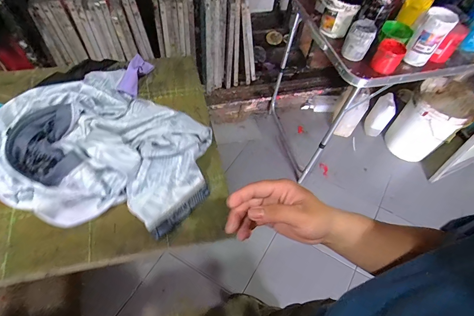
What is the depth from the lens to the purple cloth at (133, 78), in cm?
52.0
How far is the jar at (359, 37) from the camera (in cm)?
97.0
